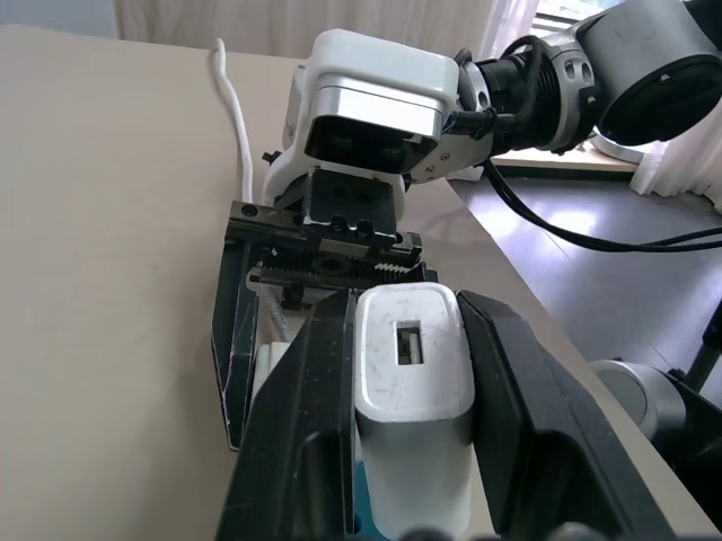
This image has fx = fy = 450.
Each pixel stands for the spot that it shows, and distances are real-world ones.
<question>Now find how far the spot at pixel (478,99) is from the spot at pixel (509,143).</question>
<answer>1.5 inches</answer>
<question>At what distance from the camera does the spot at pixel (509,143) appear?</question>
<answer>10.5 inches</answer>
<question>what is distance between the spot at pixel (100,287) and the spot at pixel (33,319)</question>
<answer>1.2 inches</answer>
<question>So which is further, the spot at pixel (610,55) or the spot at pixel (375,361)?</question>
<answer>the spot at pixel (610,55)</answer>
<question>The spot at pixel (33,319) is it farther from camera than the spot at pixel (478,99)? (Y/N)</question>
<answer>N</answer>
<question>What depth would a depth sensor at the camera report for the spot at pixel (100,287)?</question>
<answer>8.4 inches</answer>
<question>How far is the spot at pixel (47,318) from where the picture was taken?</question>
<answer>7.8 inches</answer>
